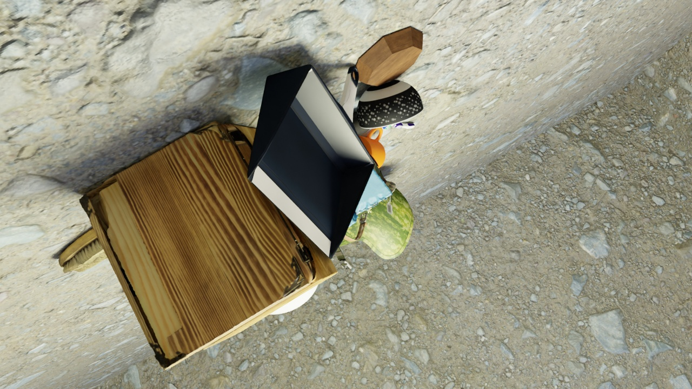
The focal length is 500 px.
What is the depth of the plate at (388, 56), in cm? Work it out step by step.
Edges: (361, 82), (420, 30)
Actual span parallel to the image plane ≈ 12.9 cm
Span in pixels = sqrt((420 - 361)^2 + (82 - 30)^2) = 79 px
Depth = focal length * actual span / span in pixels = 500 * 12.9 / 79 = 81.6 cm
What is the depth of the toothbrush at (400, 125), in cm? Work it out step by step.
Edges: (382, 127), (414, 126)
Actual span parallel to the image plane ≈ 7.8 cm
Span in pixels = sqrt((414 - 382)^2 + (127 - 126)^2) = 32 px
Depth = focal length * actual span / span in pixels = 500 * 7.8 / 32 = 121.9 cm
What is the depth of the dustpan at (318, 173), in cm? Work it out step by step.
Edges: (304, 65), (330, 257)
Actual span parallel to the image plane ≈ 28.5 cm
Span in pixels = sqrt((330 - 304)^2 + (257 - 65)^2) = 194 px
Depth = focal length * actual span / span in pixels = 500 * 28.5 / 194 = 73.5 cm
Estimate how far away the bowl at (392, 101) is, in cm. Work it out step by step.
Edges: (354, 116), (420, 97)
Actual span parallel to the image plane ≈ 12.4 cm
Span in pixels = sqrt((420 - 354)^2 + (116 - 97)^2) = 69 px
Depth = focal length * actual span / span in pixels = 500 * 12.4 / 69 = 89.9 cm
